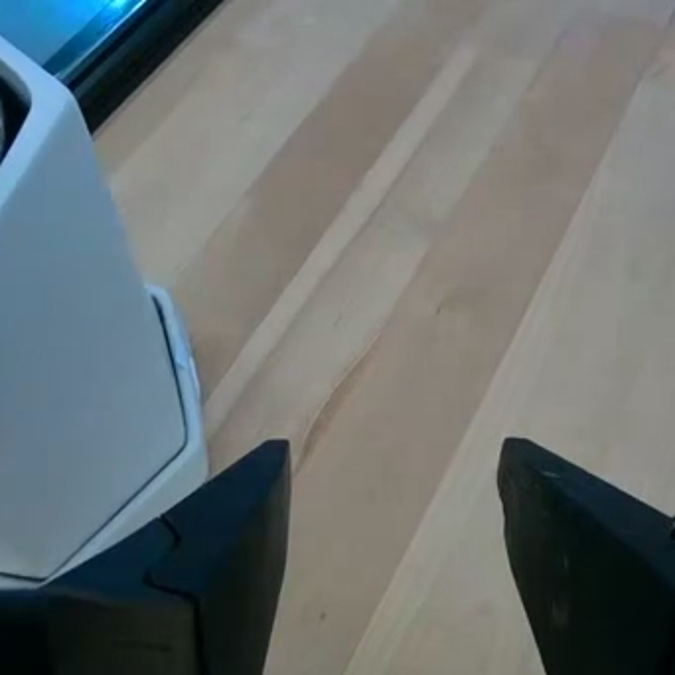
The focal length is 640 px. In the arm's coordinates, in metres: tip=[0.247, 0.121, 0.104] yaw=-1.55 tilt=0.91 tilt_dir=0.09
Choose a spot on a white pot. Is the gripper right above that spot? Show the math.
White pot: pixel (4, 443)
Spot straight below the gripper: (400, 608)
Error right in the picture ≈ -0.083 m
Error up in the picture ≈ 0.015 m
Picture right, in the arm's axes = (cos(yaw), sin(yaw)) = (cos(-1.55), sin(-1.55)) = (0.021, -1.000)
Picture up, in the arm's axes = (-sin(yaw), cos(yaw)) = (1.000, 0.021)
Move = error right × picture right + error up × picture up = -0.083 × (0.021, -1.000) + 0.015 × (1.000, 0.021) = (0.013, 0.083) m
Goal = tip + move = (0.247, 0.121) + (0.013, 0.083) = (0.260, 0.204) m
Distance to move = √(0.013² + 0.083²) = 0.084 m
Lined up (within 0.02 m)? 0.084 ≥ 0.02, so no
